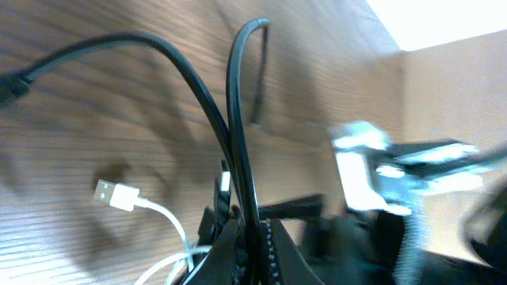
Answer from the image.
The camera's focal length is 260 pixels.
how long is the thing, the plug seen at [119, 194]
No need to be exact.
About 3 centimeters
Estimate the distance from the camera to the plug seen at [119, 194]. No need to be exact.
About 18 centimeters
